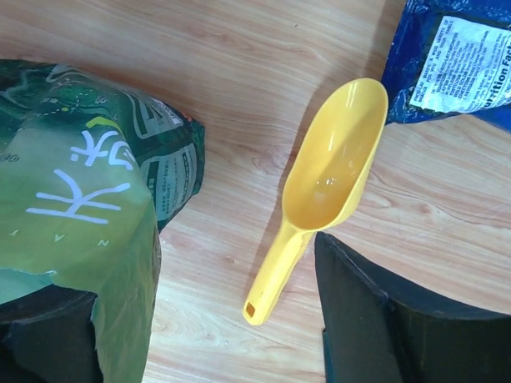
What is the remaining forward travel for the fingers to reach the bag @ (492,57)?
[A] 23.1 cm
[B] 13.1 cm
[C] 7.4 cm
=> [B]
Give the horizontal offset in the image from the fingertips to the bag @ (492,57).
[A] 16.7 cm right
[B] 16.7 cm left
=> [A]
